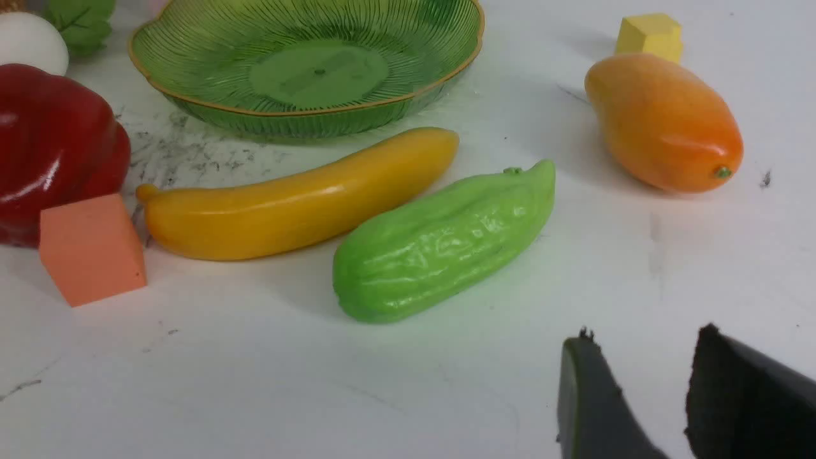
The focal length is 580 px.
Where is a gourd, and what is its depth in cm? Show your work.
Pixel: (446, 241)
Edge pixels: (429, 194), (469, 287)
Apparent span = √((469 − 429)² + (287 − 194)²) = 101 px
Actual span ≈ 4.6 cm
Depth = focal length × actual span / apparent span = 580 × 4.6 / 101 = 26.4 cm
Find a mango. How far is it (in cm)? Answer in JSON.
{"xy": [662, 121], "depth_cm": 30.6}
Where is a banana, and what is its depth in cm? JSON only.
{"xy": [300, 198], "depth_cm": 28.6}
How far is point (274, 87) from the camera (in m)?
0.42
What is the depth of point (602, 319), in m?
0.27
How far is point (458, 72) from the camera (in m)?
0.36
